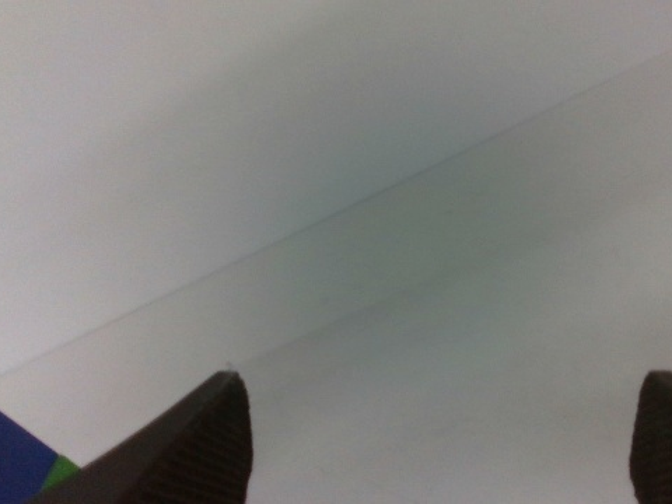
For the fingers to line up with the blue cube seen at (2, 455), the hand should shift 20.8 cm left.
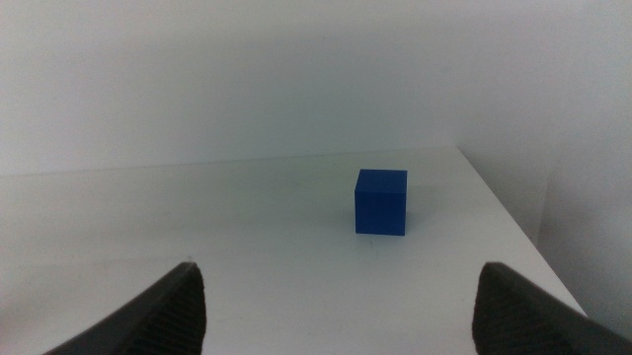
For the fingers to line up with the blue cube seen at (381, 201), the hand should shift 5.9 cm right.
